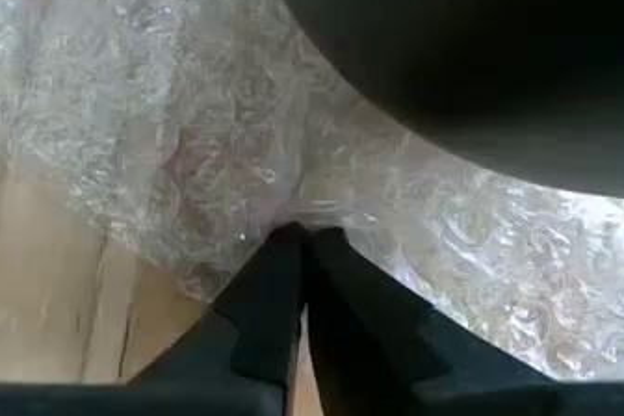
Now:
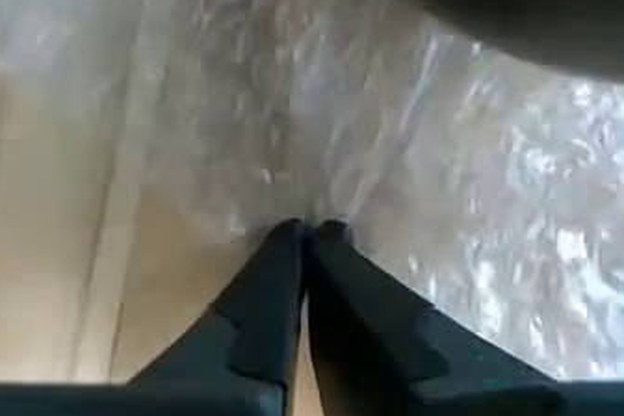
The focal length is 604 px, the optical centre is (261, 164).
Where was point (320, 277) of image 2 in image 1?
on the gripper
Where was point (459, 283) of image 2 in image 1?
out of view
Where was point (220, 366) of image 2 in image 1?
on the gripper
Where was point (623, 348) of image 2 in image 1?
out of view
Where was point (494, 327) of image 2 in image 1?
out of view
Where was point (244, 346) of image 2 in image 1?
on the gripper
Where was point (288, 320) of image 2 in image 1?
on the gripper
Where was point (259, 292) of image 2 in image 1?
on the gripper
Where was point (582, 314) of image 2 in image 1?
out of view
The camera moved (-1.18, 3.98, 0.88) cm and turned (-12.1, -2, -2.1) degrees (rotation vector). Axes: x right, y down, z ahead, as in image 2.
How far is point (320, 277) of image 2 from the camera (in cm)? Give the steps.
Match in image 1: it moves with the camera, so can't triangulate
Depth ≈ 8.5 cm
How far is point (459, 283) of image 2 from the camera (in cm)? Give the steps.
Match in image 1: out of view, so can't triangulate
Depth ≈ 10.0 cm
